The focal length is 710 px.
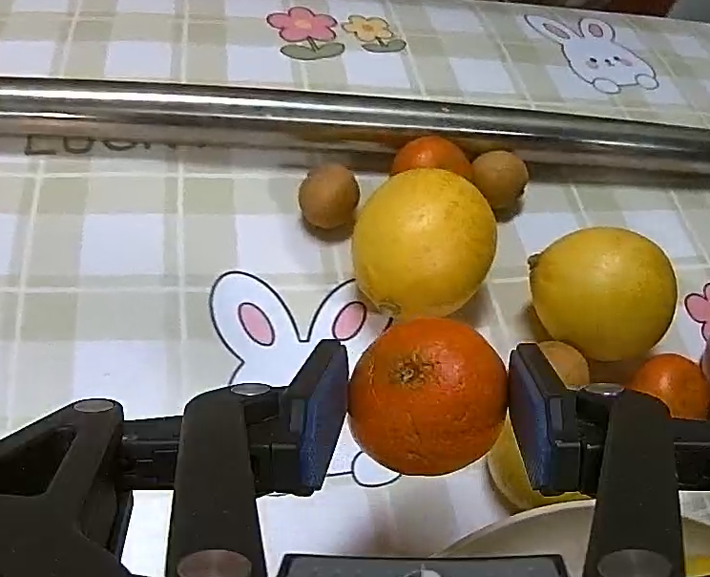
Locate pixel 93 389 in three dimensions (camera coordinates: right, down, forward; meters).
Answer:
(-0.096, 0.039, 0.248)

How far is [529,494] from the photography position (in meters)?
0.232

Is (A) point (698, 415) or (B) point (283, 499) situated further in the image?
(A) point (698, 415)

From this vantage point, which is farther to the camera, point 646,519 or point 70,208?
point 70,208

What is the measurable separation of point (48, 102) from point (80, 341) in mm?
113

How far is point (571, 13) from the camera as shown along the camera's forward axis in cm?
48.6

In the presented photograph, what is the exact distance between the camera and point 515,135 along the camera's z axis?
33.7cm

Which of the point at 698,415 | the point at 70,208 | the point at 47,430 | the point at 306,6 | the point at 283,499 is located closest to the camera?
the point at 47,430

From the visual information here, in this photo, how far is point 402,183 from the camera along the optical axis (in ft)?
0.888

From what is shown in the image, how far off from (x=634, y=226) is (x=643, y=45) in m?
0.200

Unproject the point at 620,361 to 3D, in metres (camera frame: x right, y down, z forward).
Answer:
(0.110, 0.033, 0.283)

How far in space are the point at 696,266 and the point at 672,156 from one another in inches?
2.53

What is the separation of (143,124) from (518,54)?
246 mm

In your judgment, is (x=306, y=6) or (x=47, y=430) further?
(x=306, y=6)

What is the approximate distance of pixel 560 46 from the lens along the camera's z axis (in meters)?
0.447

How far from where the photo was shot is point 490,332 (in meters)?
0.297

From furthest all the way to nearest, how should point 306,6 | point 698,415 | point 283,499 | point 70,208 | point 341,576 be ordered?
point 306,6 > point 70,208 > point 698,415 > point 283,499 > point 341,576

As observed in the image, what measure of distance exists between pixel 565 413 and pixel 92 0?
383 millimetres

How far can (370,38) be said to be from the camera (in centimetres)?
40.8

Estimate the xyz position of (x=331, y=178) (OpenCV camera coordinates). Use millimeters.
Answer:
(-10, -46, 299)

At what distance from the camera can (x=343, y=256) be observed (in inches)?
12.02

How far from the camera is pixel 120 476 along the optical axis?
0.317 feet
